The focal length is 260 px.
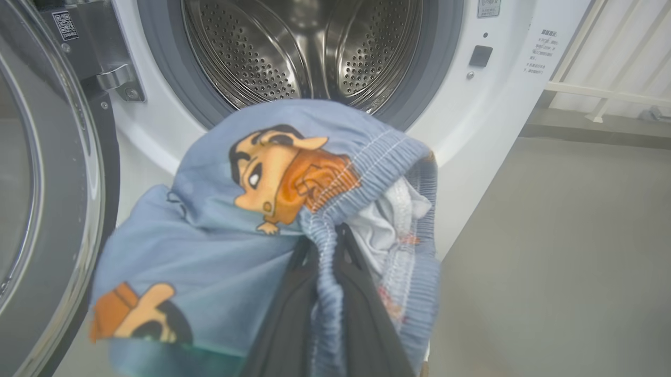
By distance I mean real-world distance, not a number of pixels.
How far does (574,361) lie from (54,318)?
0.71 m

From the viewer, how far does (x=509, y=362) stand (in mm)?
453

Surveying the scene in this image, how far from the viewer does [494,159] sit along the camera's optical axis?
1.202ft

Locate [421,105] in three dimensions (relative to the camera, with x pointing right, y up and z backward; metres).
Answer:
(0.105, 0.101, -0.319)

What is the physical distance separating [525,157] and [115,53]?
123.4 centimetres

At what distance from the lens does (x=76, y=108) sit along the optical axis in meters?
0.15

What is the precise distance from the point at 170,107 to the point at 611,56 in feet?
5.46

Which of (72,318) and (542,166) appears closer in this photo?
(72,318)

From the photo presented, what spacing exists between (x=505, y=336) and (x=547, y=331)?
9.5 centimetres

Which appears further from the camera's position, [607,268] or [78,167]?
[607,268]

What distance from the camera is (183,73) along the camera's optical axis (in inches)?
10.59

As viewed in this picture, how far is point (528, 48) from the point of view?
0.27 meters

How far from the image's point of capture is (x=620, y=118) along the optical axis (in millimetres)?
1298

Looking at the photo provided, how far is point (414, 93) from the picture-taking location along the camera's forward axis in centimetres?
31.2

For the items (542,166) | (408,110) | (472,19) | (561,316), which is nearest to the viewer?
(472,19)

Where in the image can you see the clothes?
(206, 247)

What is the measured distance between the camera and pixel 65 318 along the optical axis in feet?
0.47

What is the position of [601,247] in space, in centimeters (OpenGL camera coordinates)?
(71.7, -16.0, -68.5)
